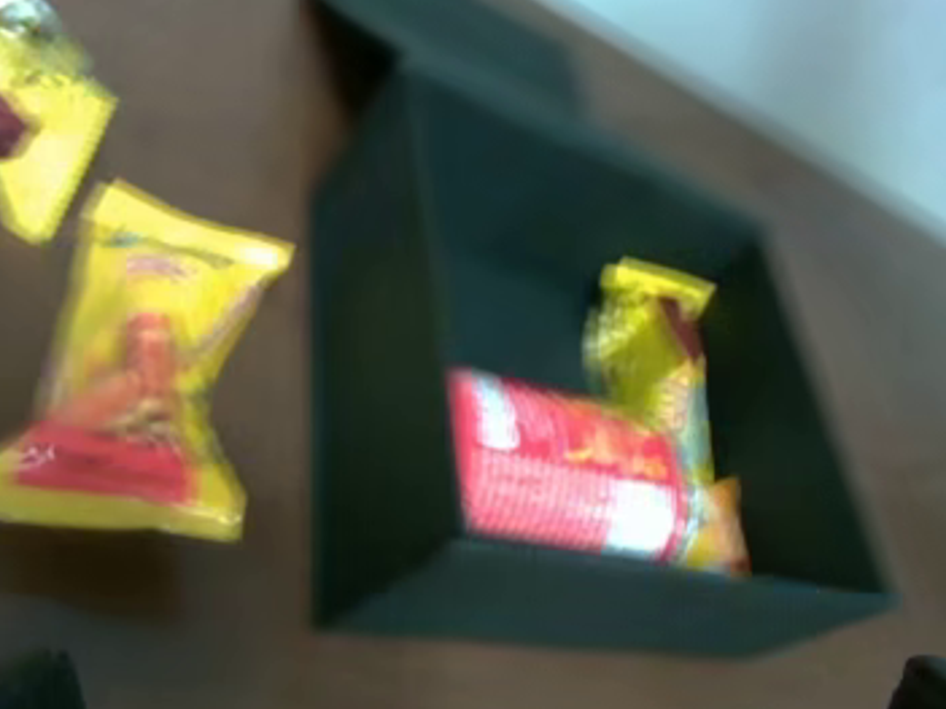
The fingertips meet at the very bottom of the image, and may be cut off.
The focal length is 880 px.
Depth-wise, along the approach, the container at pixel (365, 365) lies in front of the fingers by 7.2 inches.
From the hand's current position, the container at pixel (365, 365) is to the left.
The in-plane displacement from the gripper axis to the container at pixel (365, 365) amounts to 1.4 inches to the left and 1.7 inches down.
